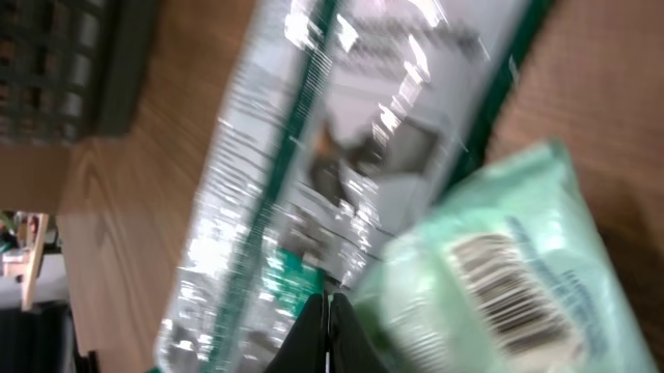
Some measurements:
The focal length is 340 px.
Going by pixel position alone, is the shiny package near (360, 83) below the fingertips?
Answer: No
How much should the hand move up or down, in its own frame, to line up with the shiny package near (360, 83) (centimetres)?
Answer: Up: 5.4 cm
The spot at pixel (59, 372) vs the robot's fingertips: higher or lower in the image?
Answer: Lower
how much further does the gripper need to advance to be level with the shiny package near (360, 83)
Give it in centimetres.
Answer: Approx. 5.5 cm
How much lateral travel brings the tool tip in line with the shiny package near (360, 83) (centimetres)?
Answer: Right: 1.1 cm
